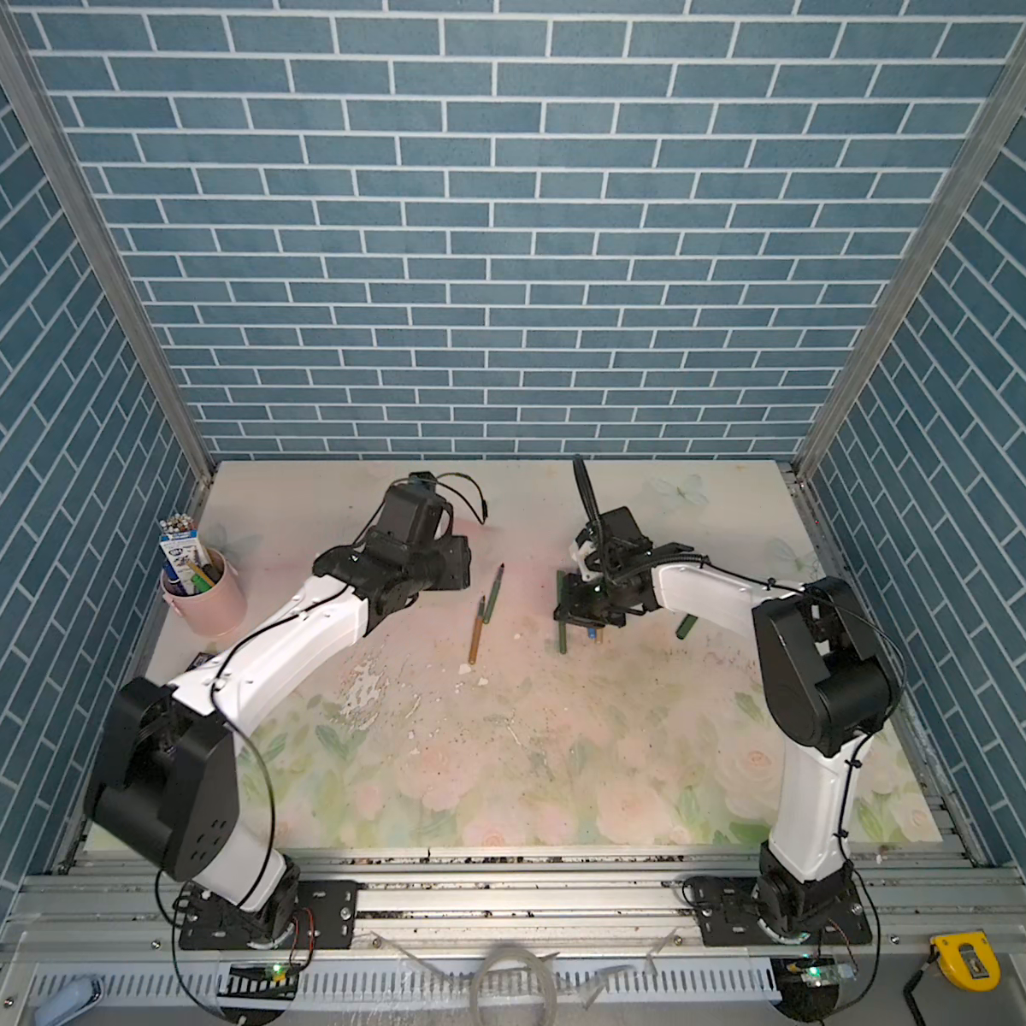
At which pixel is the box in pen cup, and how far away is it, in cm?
(185, 557), 89.1 cm
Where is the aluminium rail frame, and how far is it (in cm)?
(448, 935), 74.4 cm
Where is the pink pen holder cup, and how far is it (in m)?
(216, 610), 0.951 m
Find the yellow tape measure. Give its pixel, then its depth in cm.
(969, 959), 70.6 cm
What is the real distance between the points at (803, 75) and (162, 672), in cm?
119.1
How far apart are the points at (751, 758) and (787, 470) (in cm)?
63.5
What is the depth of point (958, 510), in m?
0.87
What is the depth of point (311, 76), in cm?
76.6
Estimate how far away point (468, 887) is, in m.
0.79
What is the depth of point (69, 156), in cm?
82.7
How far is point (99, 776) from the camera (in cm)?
45.4
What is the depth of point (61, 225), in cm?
85.7
